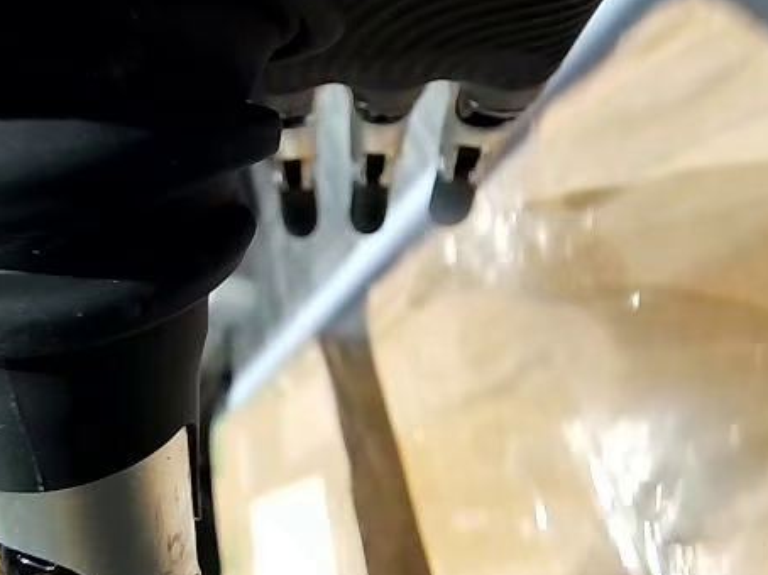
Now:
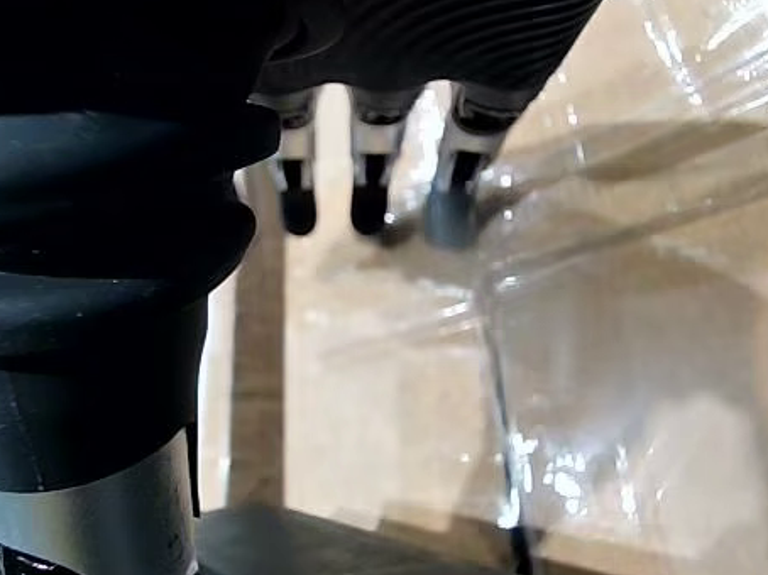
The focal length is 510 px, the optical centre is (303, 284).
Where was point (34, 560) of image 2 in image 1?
on the gripper
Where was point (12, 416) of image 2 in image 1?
on the gripper
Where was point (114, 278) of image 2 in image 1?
on the gripper
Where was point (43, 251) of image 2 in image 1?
on the gripper
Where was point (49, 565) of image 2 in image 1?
on the gripper
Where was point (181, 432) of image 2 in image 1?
on the gripper
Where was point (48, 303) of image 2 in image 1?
on the gripper
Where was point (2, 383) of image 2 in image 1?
on the gripper
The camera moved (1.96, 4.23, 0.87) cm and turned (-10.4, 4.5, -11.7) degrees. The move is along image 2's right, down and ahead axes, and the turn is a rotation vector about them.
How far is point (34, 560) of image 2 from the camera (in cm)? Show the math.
In image 1: it moves with the camera, so can't triangulate
Depth by eye: about 6.4 cm
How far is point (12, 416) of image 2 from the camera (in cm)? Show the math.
In image 1: it moves with the camera, so can't triangulate
Depth by eye: about 5.5 cm
